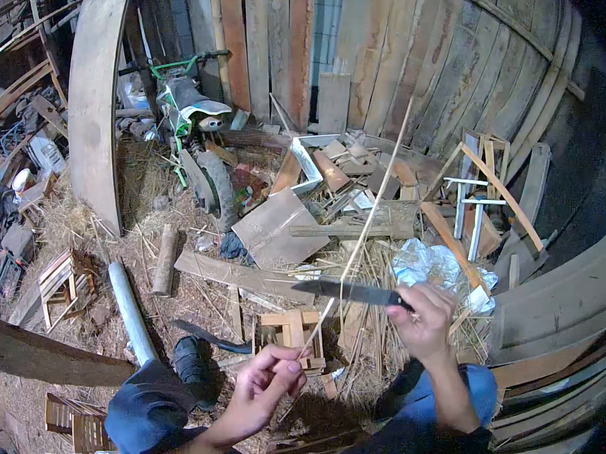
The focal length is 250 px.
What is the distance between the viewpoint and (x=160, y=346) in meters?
0.704

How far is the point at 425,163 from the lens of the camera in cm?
136.5

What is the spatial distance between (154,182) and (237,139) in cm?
54.6

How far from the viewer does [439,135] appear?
127.2cm

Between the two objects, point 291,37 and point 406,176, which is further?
point 406,176

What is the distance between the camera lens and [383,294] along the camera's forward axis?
259mm

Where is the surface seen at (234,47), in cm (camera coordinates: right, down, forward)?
(-34.0, -98.6, 103.0)

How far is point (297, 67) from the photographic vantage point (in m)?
1.102

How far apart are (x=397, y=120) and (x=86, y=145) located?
1.713 m

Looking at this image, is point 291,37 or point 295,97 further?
point 295,97

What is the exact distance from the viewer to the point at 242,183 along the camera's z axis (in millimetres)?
1166

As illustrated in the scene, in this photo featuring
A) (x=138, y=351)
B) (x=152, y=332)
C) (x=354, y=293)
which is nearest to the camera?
(x=354, y=293)

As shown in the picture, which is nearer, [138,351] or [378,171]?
[138,351]

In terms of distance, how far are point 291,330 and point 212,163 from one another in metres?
0.679

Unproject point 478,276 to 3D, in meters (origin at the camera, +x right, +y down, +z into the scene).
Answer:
(0.864, 0.231, 0.951)

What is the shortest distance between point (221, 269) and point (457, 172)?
1505mm

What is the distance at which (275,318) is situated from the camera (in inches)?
27.33

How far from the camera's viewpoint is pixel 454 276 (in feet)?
3.201

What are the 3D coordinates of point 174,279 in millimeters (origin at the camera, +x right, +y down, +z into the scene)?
(-529, 221, 903)

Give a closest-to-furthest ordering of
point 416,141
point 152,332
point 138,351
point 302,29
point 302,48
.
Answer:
point 138,351, point 152,332, point 302,29, point 302,48, point 416,141

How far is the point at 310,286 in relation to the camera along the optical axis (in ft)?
0.747

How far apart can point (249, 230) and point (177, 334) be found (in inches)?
19.84

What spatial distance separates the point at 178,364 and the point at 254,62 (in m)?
1.461
